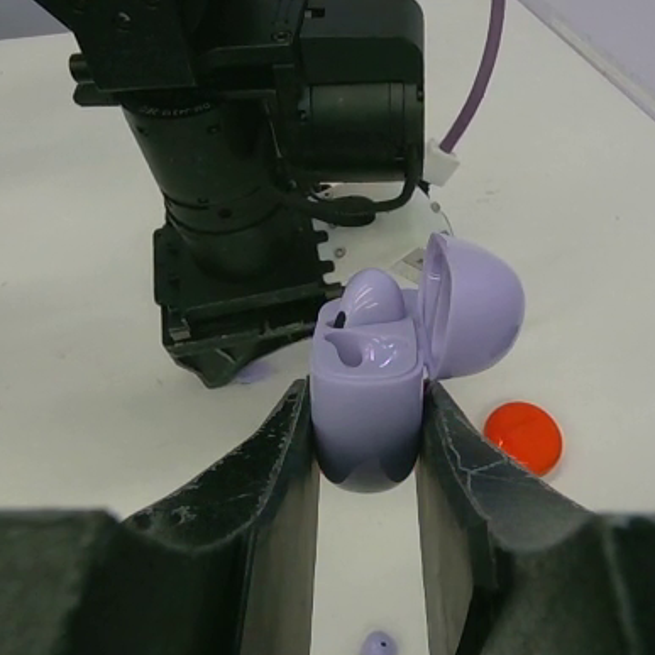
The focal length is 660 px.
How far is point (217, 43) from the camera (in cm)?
22.5
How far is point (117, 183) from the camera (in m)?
0.506
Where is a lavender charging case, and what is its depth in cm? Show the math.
Location: (388, 339)
Edges: (317, 451), (480, 248)
Span in pixels = √((480 − 317)² + (451 − 248)²) = 260 px
Physical span ≈ 4.7 cm
Depth = focal length × physical span / span in pixels = 660 × 4.7 / 260 = 11.9 cm
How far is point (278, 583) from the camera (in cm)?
7.7
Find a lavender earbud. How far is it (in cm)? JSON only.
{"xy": [381, 649], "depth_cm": 32.9}
